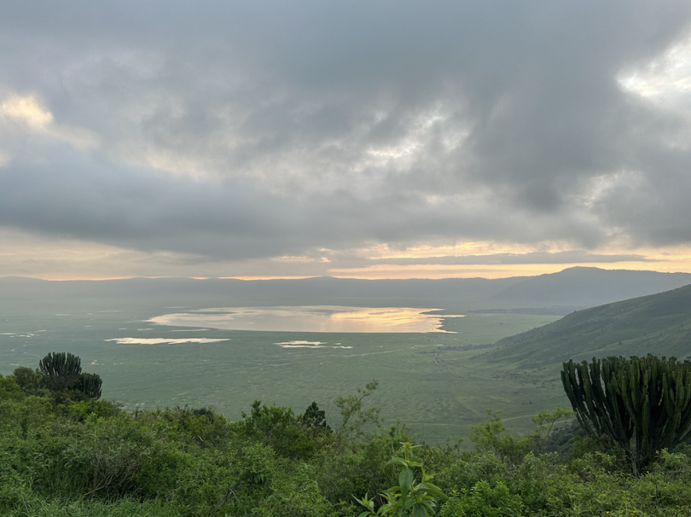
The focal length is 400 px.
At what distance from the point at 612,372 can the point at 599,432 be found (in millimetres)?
2140

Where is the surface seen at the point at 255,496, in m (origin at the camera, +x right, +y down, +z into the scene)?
(-1.15, 3.05, 5.03)

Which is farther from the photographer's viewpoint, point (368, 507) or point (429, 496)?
point (368, 507)

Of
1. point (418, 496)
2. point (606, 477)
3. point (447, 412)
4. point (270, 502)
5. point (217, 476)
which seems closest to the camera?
point (418, 496)

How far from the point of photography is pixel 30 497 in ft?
15.5

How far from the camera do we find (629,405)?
1234 centimetres

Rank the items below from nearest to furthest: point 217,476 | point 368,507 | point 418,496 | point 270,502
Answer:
point 418,496
point 368,507
point 270,502
point 217,476

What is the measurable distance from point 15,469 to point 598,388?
50.4 ft

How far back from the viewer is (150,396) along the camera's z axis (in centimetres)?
6725

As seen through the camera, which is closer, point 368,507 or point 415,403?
point 368,507

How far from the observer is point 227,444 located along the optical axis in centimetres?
906

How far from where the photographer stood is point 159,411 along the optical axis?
22.2 metres

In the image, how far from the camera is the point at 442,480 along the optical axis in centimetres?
625

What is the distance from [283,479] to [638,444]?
40.2 ft

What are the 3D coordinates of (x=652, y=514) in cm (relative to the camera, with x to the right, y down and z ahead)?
(386, 324, 503)

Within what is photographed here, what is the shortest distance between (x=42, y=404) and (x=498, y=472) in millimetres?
19618

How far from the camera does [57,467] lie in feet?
18.6

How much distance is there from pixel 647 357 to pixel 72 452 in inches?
599

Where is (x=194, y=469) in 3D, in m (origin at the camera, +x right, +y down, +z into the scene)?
(-2.17, 3.06, 5.68)

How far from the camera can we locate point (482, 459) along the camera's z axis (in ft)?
22.4

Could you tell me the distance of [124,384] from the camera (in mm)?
76359

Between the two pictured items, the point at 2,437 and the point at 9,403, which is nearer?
the point at 2,437

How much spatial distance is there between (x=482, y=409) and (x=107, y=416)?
55739 millimetres
